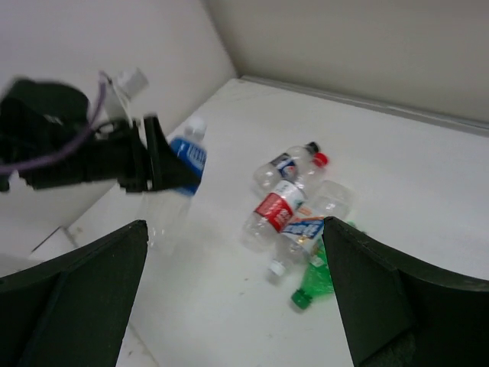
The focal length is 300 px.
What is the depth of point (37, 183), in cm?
33.5
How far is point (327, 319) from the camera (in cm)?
46.7
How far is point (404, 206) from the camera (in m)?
0.537
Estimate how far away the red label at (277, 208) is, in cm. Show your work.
True span ≈ 5.0 cm
Endpoints: (267, 220), (285, 200)
Span in the image = √((285 − 267)² + (220 − 200)²) = 27 px
Depth = focal length × true span / span in the image = 300 × 5.0 / 27 = 55.6 cm
